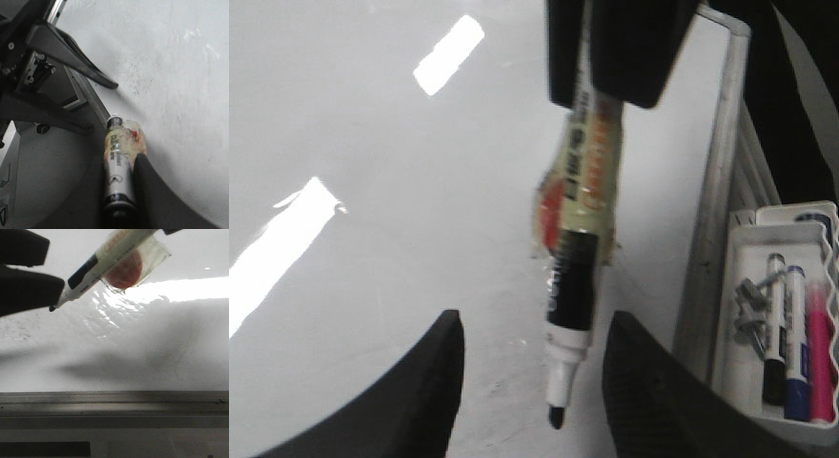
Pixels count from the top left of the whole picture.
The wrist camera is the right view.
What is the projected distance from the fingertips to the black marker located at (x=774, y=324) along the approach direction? about 24.0 centimeters
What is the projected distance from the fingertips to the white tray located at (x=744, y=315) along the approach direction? about 25.1 centimeters
